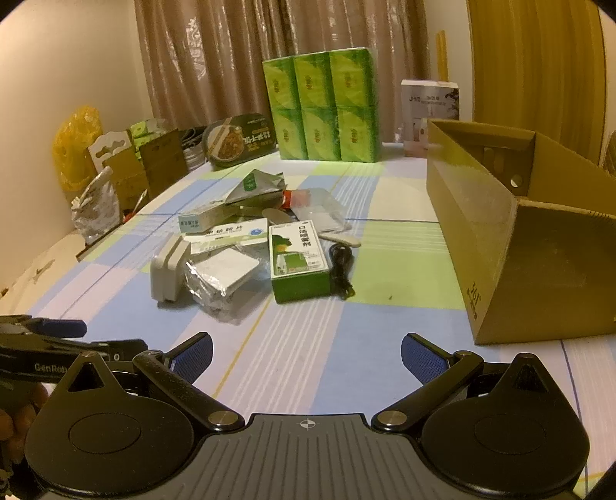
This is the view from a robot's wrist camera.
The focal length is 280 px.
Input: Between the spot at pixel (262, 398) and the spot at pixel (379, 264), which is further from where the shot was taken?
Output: The spot at pixel (379, 264)
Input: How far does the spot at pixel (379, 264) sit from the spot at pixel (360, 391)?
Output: 162 mm
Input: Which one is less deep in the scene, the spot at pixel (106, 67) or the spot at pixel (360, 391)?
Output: The spot at pixel (360, 391)
